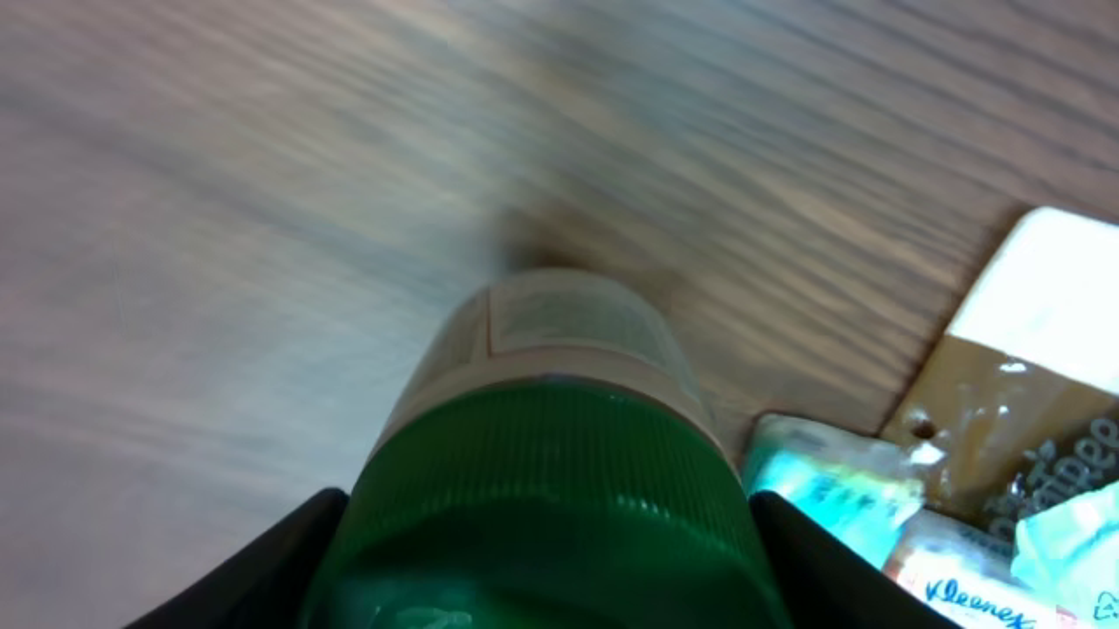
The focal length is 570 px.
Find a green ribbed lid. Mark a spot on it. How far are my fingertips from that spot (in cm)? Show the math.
Where the fingertips would meet: at (553, 520), depth ≈ 9.5 cm
Green ribbed lid: at (549, 514), depth ≈ 6.4 cm
Forward = object depth − fingertip depth = 6.4 − 9.5 = -3.1 cm
Right of the fingertips ≈ 0.0 cm
Down from the fingertips ≈ -1.2 cm
Total distance = √(forward² + right² + down²) = √((-3.1)² + 0.0² + (-1.2)²) = 3.3 cm
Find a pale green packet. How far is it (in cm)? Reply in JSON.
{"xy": [841, 472], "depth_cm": 18.2}
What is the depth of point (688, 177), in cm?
16.8
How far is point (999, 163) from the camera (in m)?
0.163
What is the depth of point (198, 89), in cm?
16.3
